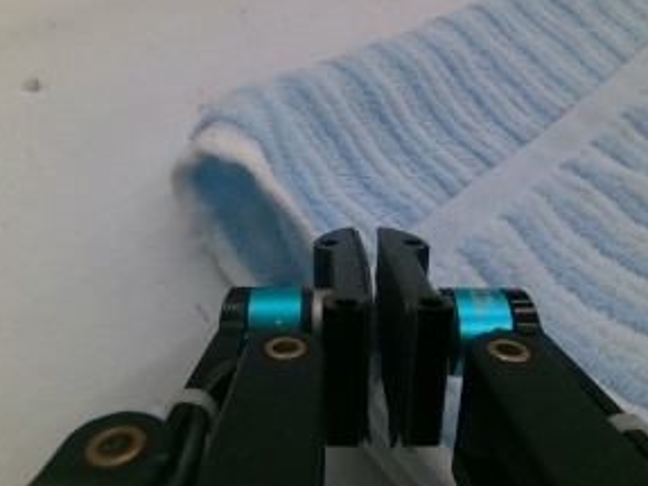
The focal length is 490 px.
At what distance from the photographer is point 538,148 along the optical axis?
0.169 meters

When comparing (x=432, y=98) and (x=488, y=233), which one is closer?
(x=488, y=233)

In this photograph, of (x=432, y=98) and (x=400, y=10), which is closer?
(x=432, y=98)

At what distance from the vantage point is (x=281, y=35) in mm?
192

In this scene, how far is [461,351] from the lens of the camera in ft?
0.260

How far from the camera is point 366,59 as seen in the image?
0.171 m

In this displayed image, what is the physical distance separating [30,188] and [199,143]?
0.180 ft

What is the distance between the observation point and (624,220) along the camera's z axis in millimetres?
155

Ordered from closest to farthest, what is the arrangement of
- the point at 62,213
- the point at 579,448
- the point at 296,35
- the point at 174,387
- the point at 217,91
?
the point at 579,448 → the point at 174,387 → the point at 62,213 → the point at 217,91 → the point at 296,35

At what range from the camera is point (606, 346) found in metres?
0.126

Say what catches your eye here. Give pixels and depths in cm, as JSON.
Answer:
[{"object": "towel", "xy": [574, 148], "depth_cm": 17.2}]

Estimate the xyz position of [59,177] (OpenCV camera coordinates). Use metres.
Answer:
(-0.077, -0.019, 0.141)

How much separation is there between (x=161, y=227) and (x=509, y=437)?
4.16 inches

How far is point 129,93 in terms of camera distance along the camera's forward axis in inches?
6.46

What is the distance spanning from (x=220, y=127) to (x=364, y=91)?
0.192ft

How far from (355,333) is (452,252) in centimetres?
5.9

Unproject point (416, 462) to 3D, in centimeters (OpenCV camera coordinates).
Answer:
(1.6, 3.9, 8.6)

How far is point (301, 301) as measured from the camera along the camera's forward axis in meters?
0.084
